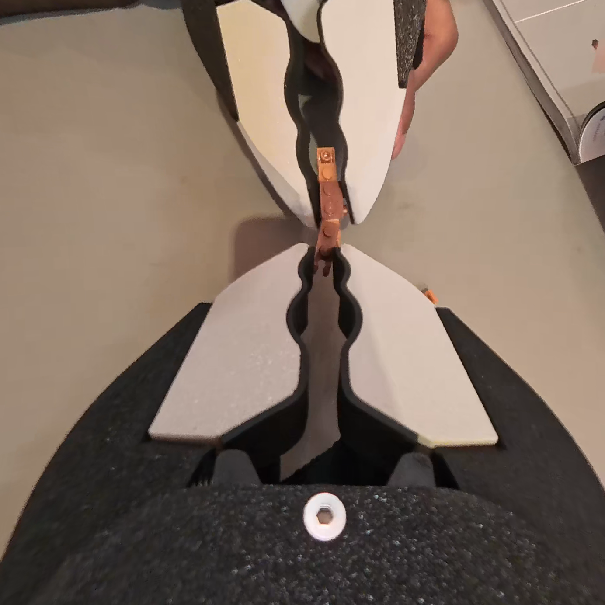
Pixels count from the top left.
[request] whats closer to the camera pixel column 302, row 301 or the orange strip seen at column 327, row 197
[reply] Of pixel column 302, row 301 and the orange strip seen at column 327, row 197, the one in front from the camera's view is pixel column 302, row 301.
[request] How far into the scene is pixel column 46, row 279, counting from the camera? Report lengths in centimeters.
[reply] Pixel column 46, row 279 lies at roughly 20.6 cm from the camera.
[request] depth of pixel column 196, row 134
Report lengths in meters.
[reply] The camera sees pixel column 196, row 134 at a depth of 0.211 m.
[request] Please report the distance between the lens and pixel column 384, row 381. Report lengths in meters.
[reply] The camera is separated from pixel column 384, row 381 by 0.076 m.
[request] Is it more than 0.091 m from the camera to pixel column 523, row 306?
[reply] yes
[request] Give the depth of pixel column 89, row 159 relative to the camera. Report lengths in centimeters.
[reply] In camera coordinates, pixel column 89, row 159 has a depth of 21.2 cm.
